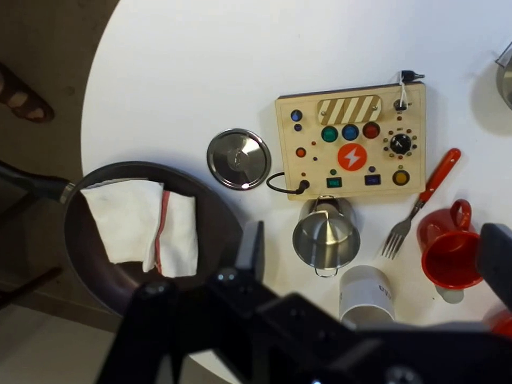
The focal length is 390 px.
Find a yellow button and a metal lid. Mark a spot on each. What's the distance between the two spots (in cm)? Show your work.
Yellow button: at (400, 176), depth ≈ 52.9 cm
Metal lid: at (239, 159), depth ≈ 59.3 cm
Offset in the image plane ≈ 22.9 cm
Depth offset = 59.3 − 52.9 = 6.4 cm
Distance = √(offset in the image plane² + depth offset²) = √(22.9² + 6.4²) = 23.8 cm
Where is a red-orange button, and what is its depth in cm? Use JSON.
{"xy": [372, 129], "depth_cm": 51.0}
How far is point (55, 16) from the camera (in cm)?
129.6
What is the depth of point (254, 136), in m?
0.576
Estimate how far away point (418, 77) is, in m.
0.507
